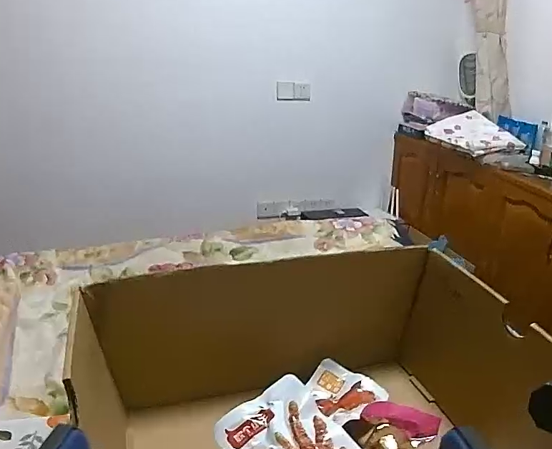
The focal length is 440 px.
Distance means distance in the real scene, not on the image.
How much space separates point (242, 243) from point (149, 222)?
0.872m

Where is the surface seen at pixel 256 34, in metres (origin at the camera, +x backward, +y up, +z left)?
(-1.943, 0.902, 0.086)

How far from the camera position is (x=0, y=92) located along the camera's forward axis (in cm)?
163.2

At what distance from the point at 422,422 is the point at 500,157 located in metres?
1.719

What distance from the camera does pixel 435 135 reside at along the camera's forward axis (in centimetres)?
189.5

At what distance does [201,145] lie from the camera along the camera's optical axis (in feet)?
6.739

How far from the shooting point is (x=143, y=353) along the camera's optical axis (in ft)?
1.083

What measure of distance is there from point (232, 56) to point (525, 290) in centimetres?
161.0

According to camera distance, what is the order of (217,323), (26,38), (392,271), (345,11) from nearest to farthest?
(217,323), (392,271), (26,38), (345,11)

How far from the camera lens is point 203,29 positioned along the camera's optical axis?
1.854m

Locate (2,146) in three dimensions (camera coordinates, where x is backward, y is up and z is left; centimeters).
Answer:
(-171.6, 41.1, 123.1)

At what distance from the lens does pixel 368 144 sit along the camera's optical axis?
7.618 feet

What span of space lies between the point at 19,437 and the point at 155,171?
5.927ft

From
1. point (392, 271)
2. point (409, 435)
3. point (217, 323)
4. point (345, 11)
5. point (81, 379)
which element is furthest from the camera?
point (345, 11)

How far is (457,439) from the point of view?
95 millimetres

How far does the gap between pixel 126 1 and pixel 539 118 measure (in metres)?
1.942

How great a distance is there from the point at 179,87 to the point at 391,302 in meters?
1.765

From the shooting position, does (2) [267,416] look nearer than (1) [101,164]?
Yes

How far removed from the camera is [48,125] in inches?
69.66

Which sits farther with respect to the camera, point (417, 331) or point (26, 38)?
point (26, 38)

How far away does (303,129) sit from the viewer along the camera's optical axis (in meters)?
2.184

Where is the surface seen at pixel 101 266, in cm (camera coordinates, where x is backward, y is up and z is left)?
(-121.5, -10.9, 51.1)

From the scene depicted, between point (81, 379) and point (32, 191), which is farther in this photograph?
point (32, 191)
